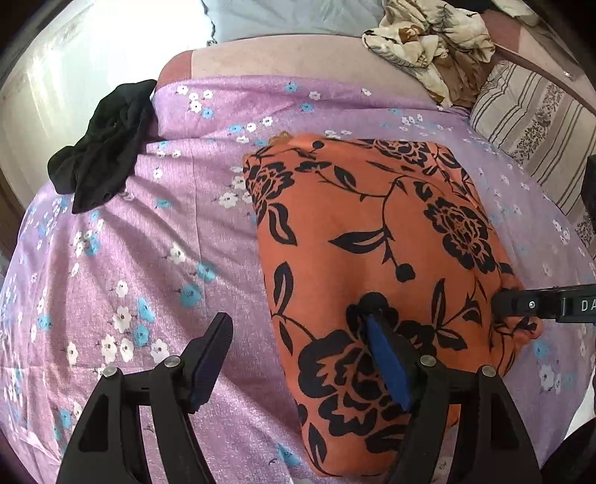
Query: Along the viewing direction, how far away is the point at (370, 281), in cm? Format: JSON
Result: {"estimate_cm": 11.6}
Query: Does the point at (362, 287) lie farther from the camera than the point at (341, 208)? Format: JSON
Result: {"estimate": false}
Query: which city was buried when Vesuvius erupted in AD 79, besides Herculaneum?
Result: Pompeii was buried in that eruption.
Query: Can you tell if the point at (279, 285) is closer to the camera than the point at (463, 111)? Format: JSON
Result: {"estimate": true}
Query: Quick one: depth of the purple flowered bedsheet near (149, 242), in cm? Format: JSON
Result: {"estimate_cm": 21.0}
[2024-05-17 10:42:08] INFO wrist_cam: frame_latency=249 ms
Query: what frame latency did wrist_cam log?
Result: 249 ms
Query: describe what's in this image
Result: Black gripper fingers reach over a bed with a purple floral sheet, where an orange fabric item with a black flower print lies near a black cloth, with pillows and crumpled fabric behind.
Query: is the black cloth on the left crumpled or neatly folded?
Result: crumpled
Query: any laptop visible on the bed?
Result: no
